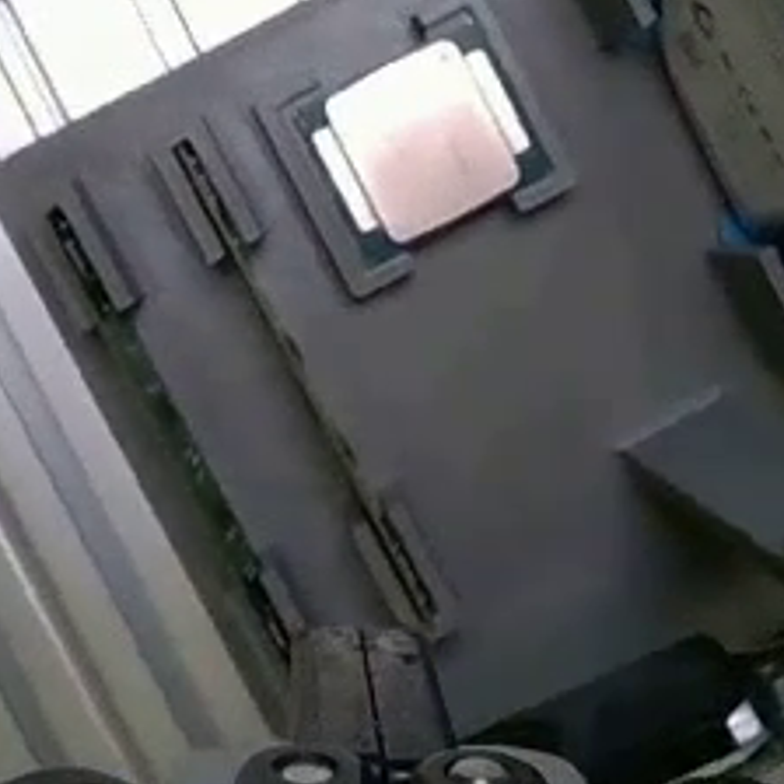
<question>What would you say the width of the processor chip @ (425,138) is in centimetres? No need to be exact.</question>
<answer>5 centimeters wide.</answer>
